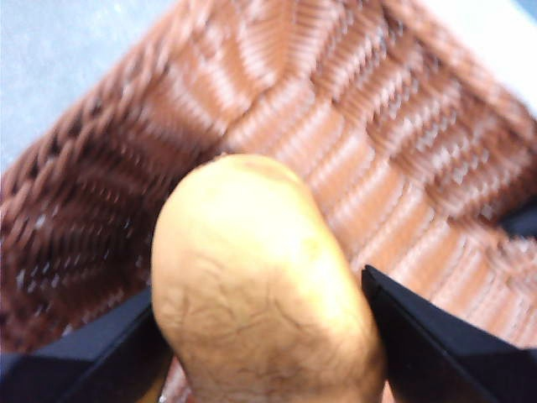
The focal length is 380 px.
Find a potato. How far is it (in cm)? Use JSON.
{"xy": [263, 316], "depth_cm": 8.0}
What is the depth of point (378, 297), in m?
0.114
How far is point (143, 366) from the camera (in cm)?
9.7
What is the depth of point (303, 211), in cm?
8.8
